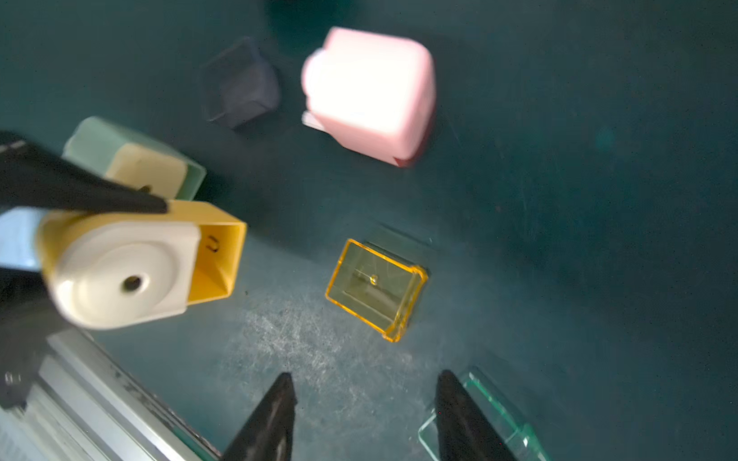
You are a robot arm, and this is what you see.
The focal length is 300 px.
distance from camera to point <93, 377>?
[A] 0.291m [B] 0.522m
[A]

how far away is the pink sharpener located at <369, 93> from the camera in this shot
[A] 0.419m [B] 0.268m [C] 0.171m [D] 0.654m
[C]

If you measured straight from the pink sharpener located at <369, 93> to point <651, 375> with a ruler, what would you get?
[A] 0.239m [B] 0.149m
[A]

